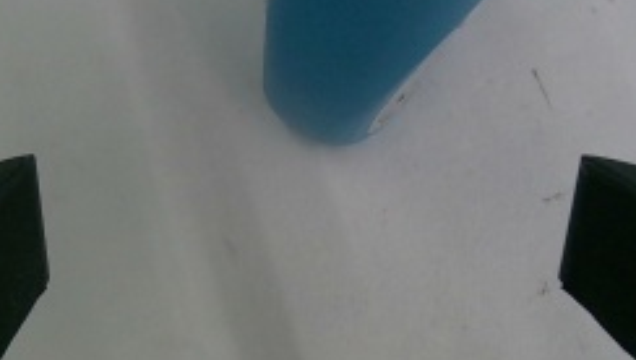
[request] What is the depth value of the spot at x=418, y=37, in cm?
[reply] Around 10.7 cm.
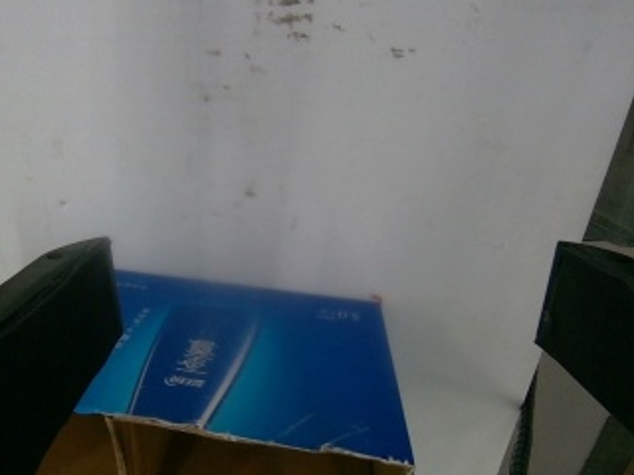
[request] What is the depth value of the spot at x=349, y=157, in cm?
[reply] Around 32.2 cm.
